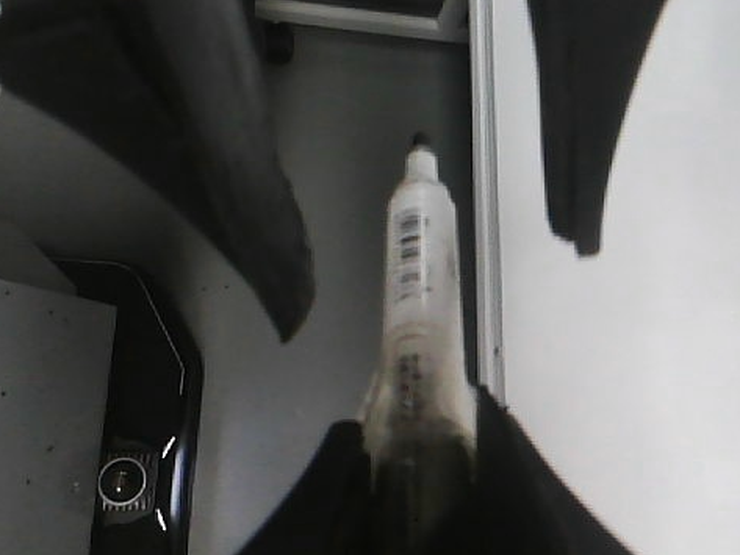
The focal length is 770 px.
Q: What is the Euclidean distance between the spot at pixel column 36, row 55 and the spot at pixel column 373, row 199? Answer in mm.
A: roughly 1059 mm
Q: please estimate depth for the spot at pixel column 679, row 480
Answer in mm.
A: roughly 348 mm
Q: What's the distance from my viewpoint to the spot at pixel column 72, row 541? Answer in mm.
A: roughly 791 mm
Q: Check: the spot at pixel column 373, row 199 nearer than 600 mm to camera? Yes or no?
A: no
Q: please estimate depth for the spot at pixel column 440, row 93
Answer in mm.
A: roughly 1213 mm
